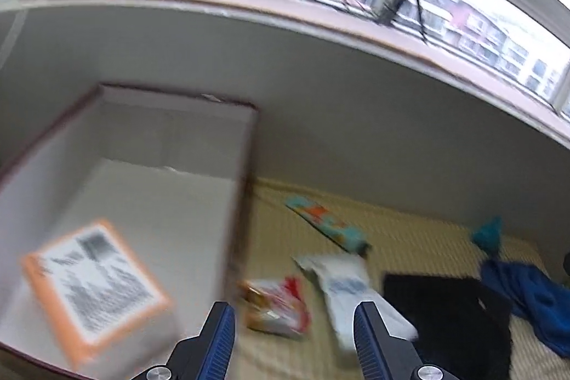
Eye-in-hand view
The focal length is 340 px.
If the orange packet at (x=96, y=292)'s image x-coordinate (increasing rightward) were mistakenly reported using the patterned roll's, would the value be too small or too large?
Answer: too large
If I put my fingers on the left side of the red snack packet at (x=274, y=306), from the camera's view, are they between the red snack packet at (x=274, y=306) and the orange packet at (x=96, y=292)?
Answer: yes
